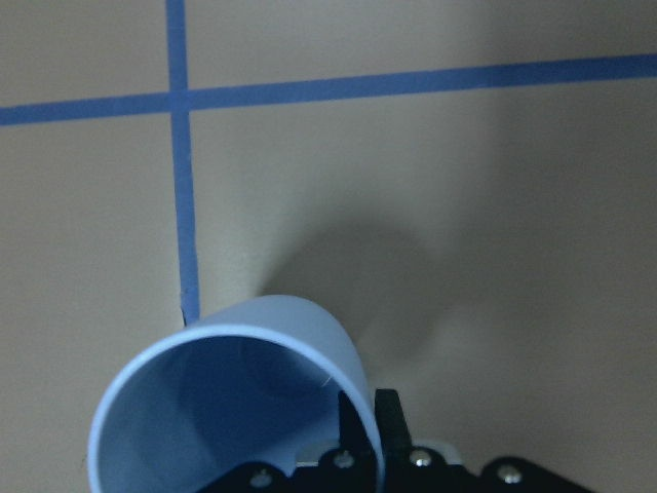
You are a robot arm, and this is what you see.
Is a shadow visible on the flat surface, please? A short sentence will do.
Yes, there is a shadow on the surface.
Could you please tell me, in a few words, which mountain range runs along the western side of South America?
The Andes
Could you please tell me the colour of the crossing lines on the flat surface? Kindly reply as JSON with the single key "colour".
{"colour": "blue"}
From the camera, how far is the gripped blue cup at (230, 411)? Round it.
20cm
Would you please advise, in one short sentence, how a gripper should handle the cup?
Please hold it gently by its wall, so that it isn't squashed or dropped.
